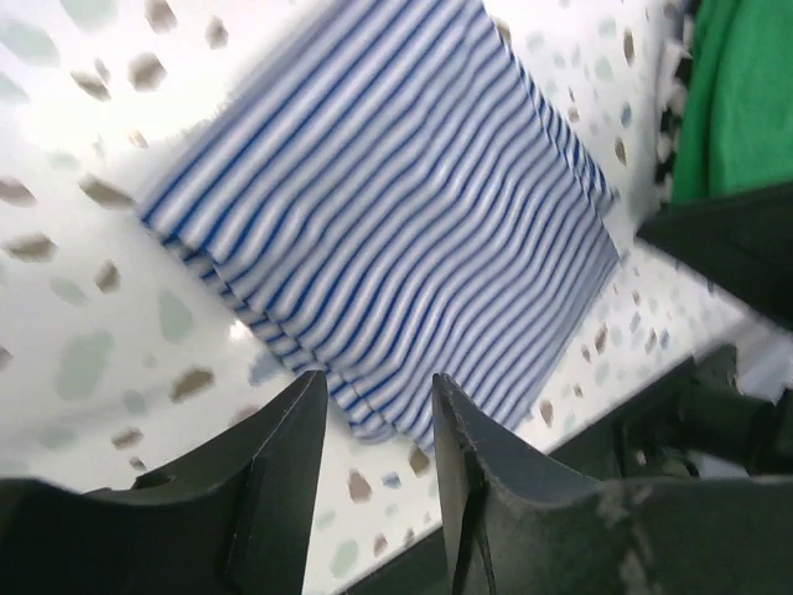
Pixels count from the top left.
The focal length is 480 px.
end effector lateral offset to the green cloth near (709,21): right 22.1cm
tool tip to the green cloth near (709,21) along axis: 28.3cm
